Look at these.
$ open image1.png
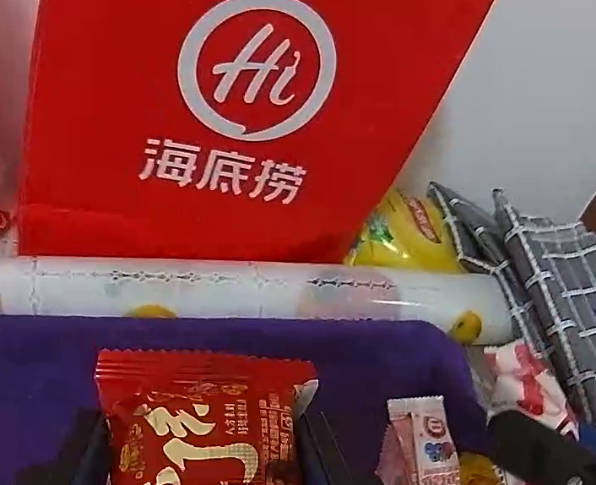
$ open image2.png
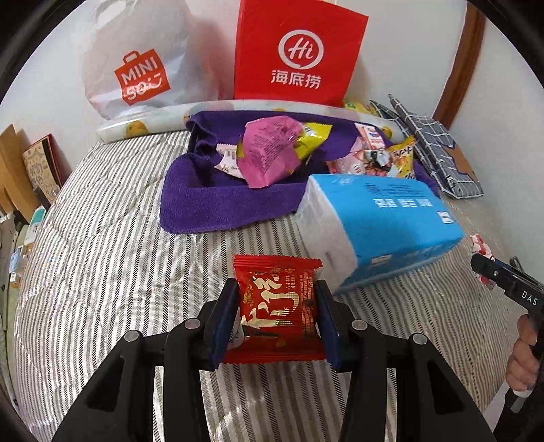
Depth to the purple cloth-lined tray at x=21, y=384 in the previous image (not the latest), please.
8.6 in
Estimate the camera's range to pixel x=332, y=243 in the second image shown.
5.6 in
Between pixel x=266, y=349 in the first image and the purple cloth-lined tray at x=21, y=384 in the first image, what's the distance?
5.3 in
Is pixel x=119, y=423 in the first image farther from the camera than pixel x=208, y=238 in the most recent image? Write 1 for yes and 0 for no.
0
